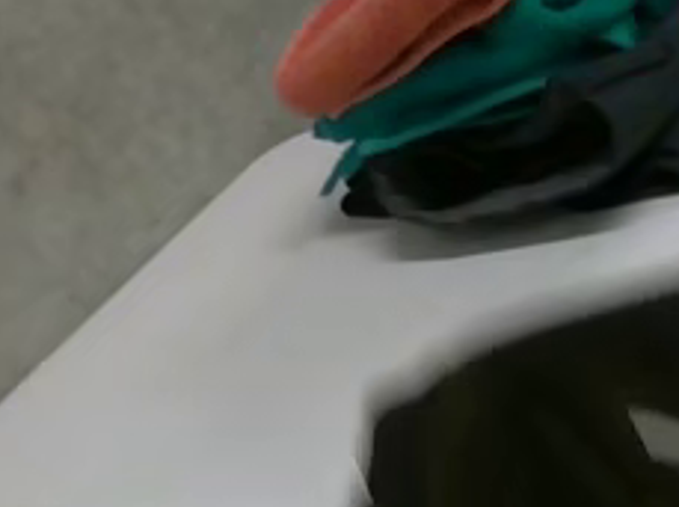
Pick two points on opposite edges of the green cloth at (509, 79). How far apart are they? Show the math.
Real span ≈ 4.8 cm
Opposite edges: (479, 29), (526, 107)
Span in the image = √((526 − 479)² + (107 − 29)²) = 91 px
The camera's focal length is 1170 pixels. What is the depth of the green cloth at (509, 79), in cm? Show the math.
Distance = focal length × real span / span in the image = 1170 × 4.8 / 91 = 61.7 cm
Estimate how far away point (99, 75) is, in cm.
86.2
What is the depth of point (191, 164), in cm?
91.9
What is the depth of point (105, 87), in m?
0.863
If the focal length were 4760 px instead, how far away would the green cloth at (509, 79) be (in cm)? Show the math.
Distance = focal length × real span / span in the image = 4760 × 4.8 / 91 = 251.1 cm
